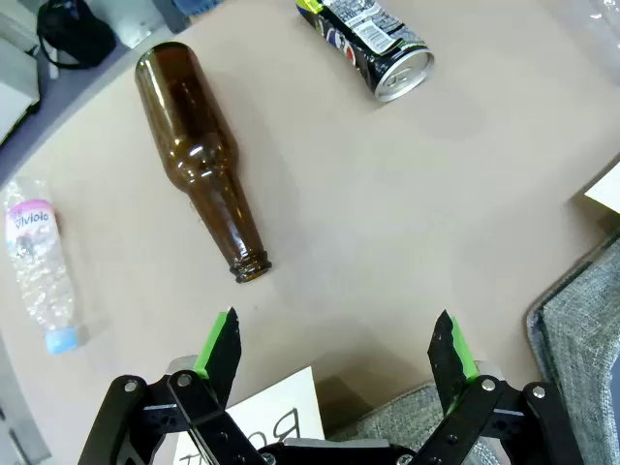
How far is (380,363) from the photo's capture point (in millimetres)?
233

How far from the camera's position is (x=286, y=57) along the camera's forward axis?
0.26 m

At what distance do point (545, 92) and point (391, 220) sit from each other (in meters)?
0.20

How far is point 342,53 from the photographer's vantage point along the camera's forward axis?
10.04 inches

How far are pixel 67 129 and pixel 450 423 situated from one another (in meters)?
0.35

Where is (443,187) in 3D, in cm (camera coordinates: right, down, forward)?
(10.3, -3.9, 24.3)

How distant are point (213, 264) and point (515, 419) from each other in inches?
8.26

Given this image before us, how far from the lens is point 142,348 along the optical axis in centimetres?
24.1

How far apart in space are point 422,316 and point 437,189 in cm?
9.2

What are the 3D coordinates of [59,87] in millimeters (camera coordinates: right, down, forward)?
(-1055, -662, 1165)

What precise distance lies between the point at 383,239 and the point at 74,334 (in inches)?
10.23

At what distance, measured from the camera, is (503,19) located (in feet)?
0.84

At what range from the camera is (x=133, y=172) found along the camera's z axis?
0.26 meters

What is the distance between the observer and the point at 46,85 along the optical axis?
1.18m

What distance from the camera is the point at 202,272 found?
0.803ft

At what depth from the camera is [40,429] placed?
23.7 centimetres

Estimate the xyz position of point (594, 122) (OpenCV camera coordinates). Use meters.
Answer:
(0.283, -0.114, 0.242)

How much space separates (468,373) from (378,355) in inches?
5.61
